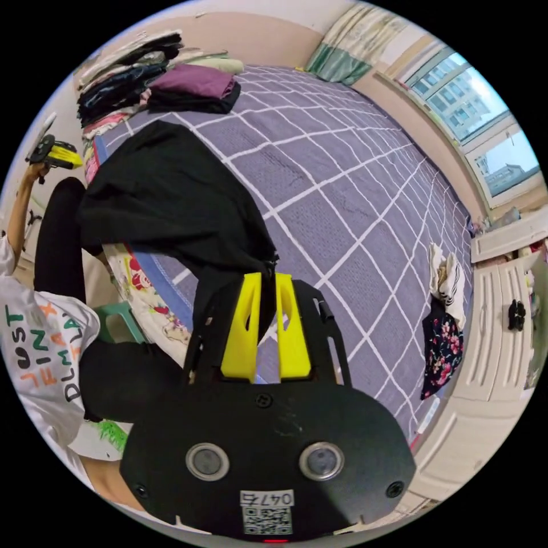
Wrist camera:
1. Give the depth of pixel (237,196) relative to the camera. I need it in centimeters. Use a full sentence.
Pixel (237,196) lies at roughly 29.3 centimeters from the camera.
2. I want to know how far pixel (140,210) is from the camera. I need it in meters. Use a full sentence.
Pixel (140,210) sits 0.229 meters from the camera.
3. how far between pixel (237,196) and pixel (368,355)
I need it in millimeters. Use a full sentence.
From pixel (237,196) to pixel (368,355) it is 469 millimeters.
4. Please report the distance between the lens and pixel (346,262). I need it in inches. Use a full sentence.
Pixel (346,262) is at a depth of 13.9 inches.
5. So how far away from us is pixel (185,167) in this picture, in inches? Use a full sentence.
In camera coordinates, pixel (185,167) has a depth of 10.6 inches.
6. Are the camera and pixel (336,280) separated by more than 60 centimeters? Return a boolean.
False
